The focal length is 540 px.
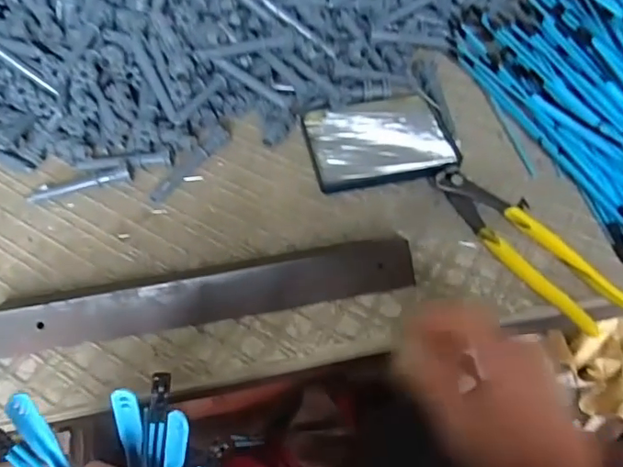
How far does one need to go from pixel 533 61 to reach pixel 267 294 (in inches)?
13.73

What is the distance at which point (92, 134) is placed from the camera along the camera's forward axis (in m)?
0.488

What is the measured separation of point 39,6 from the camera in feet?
1.630

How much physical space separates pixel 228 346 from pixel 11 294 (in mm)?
181

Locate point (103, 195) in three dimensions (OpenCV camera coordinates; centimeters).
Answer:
(-18.7, -3.4, 46.3)

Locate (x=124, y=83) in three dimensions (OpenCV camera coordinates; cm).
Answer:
(-18.1, -14.6, 50.2)

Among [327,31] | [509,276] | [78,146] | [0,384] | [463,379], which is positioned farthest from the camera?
[327,31]

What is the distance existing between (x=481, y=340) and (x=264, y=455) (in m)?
0.855

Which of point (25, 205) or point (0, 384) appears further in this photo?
point (25, 205)

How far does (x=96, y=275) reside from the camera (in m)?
0.418

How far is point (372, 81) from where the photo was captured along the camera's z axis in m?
0.526

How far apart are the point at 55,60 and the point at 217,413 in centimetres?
72.2

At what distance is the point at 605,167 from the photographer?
1.534ft

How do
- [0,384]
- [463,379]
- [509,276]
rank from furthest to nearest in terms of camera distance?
[509,276]
[0,384]
[463,379]

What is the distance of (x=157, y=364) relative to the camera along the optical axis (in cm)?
38.1

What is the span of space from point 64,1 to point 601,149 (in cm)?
50.6

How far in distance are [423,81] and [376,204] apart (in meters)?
0.160

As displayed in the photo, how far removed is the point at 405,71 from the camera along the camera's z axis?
555 millimetres

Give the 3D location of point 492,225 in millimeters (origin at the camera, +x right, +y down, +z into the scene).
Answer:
(146, -7, 454)

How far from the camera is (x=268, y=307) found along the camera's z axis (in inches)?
15.88

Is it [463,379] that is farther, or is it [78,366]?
[78,366]

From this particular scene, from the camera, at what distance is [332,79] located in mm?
518

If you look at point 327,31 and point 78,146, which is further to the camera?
point 327,31
